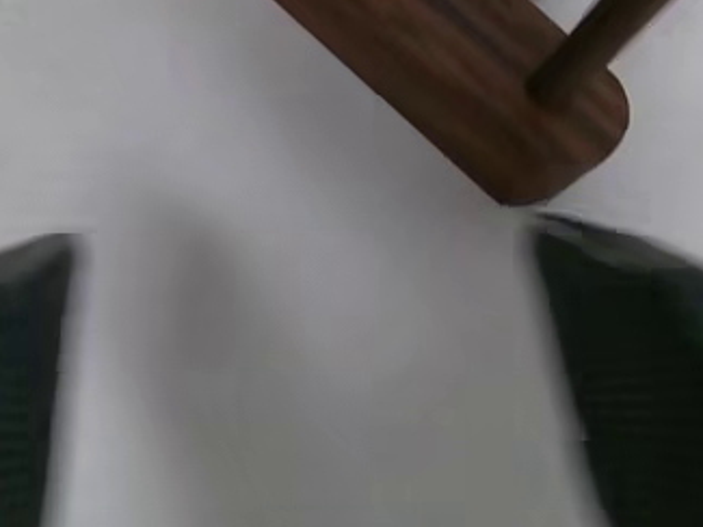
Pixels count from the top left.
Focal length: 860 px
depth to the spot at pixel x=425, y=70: 0.153 m.
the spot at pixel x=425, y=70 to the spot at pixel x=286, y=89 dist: 0.028 m.
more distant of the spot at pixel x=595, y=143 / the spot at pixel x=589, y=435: The spot at pixel x=595, y=143.
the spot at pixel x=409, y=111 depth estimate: 0.164 m.
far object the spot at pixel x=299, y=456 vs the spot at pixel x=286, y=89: The spot at pixel x=286, y=89.
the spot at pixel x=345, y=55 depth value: 0.165 m.
